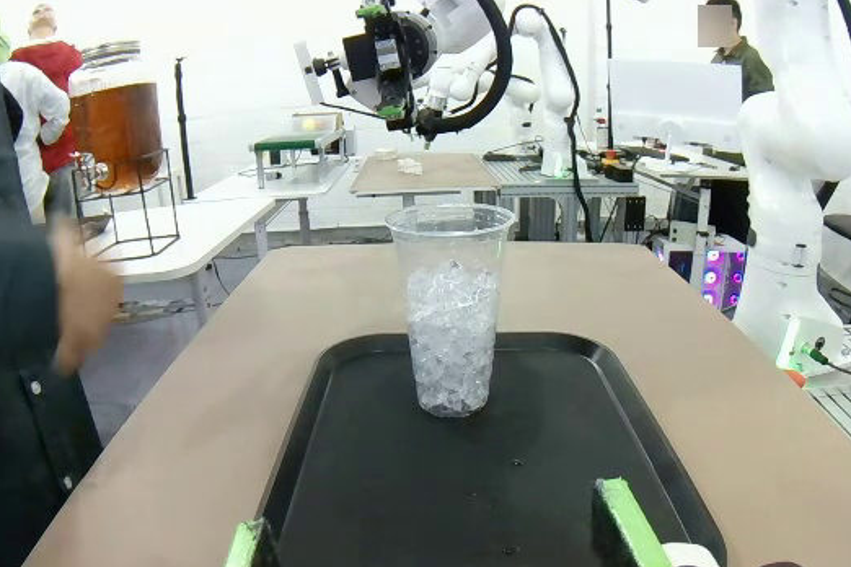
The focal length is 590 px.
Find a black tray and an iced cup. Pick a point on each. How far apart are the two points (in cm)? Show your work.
Black tray: pixel (427, 530), depth ~ 33.4 cm
Iced cup: pixel (449, 245), depth ~ 37.4 cm
Difference across the image ~ 17.2 cm
Depth difference = 37.4 - 33.4 = 4.0 cm
Total distance = sqrt(difference across the image**2 + depth difference**2) = sqrt(17.2**2 + 4.0**2) = 17.7 cm
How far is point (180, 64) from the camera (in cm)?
203.2
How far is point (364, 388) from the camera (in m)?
0.49
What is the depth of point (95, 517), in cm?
34.1
